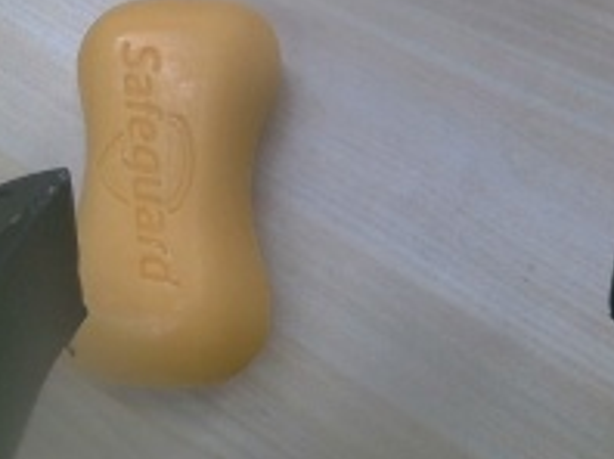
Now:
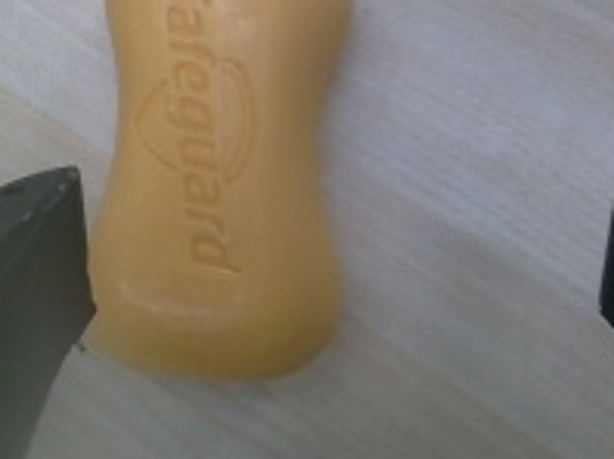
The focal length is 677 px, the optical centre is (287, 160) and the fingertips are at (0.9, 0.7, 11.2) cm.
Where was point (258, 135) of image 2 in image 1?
[197, 174]
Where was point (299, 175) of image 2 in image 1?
[232, 207]
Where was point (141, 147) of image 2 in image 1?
[101, 186]
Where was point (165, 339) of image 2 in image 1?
[117, 346]
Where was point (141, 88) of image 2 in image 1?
[102, 138]
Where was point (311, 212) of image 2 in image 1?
[243, 238]
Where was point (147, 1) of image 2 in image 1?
[108, 70]
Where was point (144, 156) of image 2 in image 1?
[103, 193]
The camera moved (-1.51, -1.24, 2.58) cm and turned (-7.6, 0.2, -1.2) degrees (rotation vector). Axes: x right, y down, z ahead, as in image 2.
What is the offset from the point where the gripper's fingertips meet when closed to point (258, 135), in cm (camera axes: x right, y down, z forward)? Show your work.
Same point in image 1: (197, 174)
Lens distortion: small
With the camera's turn undone = (197, 174) rotated by (7.6, -0.2, 1.2) degrees = (195, 82)
Parallax in x = 195 − 258 = -63 px
Pixels from centre = 195 − 287 = -92 px
Depth = (focal length × move right − pixels from centre × move ahead) ÷ parallax = (677 × (-1.51) − (-92) × 2.58) ÷ (-63) = (-1022.27 − (-237.36)) ÷ (-63) = -784.91 ÷ (-63) = 12.5 cm
Right of the camera = (x − centre x) × depth ÷ focal length = (258 − 287) × 12.5 ÷ 677 = -0.5 cm
Down from the camera = (y − centre y) × depth ÷ focal length = (135 − 160) × 12.5 ÷ 677 = -0.5 cm
Offset = (right, down, depth) − fingertips = (-0.5, -0.5, 12.5) − (0.9, 0.7, 11.2) = (-1.4, -1.2, 1.3) cm
Is that point where the fingertips would close? maybe
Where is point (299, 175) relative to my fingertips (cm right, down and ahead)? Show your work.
Same point in image 1: (232, 207)
Lens distortion: small
With the camera's turn undone = (232, 207) rotated by (7.6, -0.2, 1.2) degrees = (230, 116)
Parallax in x = 230 − 299 = -69 px
Pixels from centre = 230 − 287 = -57 px
Depth = (focal length × move right − pixels from centre × move ahead) ÷ parallax = (677 × (-1.51) − (-57) × 2.58) ÷ (-69) = (-1022.27 − (-147.06)) ÷ (-69) = -875.21 ÷ (-69) = 12.7 cm
Right of the camera = (x − centre x) × depth ÷ focal length = (299 − 287) × 12.7 ÷ 677 = 0.2 cm
Down from the camera = (y − centre y) × depth ÷ focal length = (175 − 160) × 12.7 ÷ 677 = 0.3 cm
Offset = (right, down, depth) − fingertips = (0.2, 0.3, 12.7) − (0.9, 0.7, 11.2) = (-0.7, -0.4, 1.5) cm
Is that point where the fingertips would close? no
